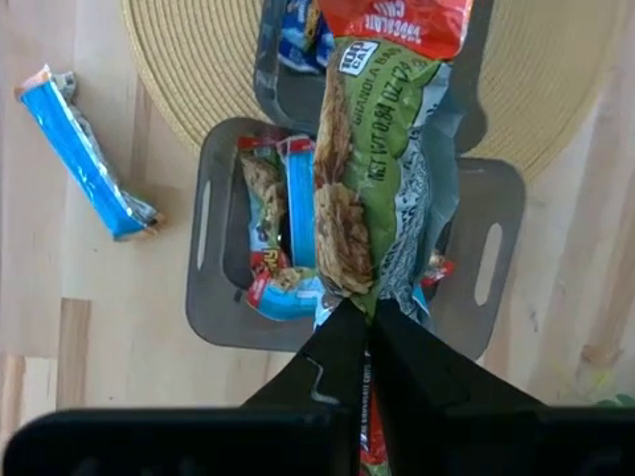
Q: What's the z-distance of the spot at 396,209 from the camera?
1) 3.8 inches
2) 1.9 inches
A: 1
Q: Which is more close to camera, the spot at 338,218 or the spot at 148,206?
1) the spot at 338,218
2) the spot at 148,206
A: 1
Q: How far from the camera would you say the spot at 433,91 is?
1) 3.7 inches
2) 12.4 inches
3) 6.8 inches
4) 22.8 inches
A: 1
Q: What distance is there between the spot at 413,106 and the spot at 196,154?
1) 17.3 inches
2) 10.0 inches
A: 2
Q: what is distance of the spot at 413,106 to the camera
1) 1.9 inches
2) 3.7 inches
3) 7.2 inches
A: 2
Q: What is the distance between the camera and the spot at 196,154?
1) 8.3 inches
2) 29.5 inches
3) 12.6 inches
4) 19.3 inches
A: 3
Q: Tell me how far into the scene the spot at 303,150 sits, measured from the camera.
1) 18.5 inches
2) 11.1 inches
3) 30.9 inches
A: 2
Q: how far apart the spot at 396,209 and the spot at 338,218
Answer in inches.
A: 0.5 inches
